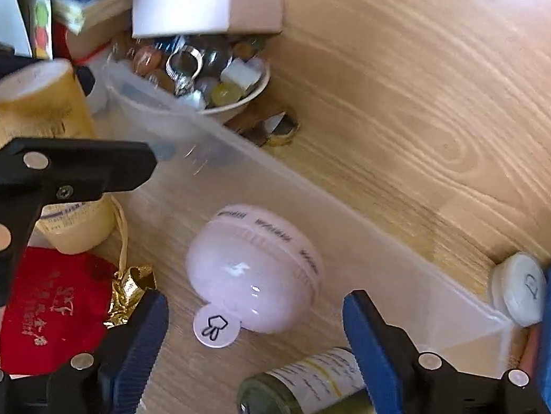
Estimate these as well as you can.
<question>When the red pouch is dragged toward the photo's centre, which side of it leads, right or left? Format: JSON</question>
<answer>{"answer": "right"}</answer>
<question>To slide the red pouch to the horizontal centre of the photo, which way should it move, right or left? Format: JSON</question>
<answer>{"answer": "right"}</answer>
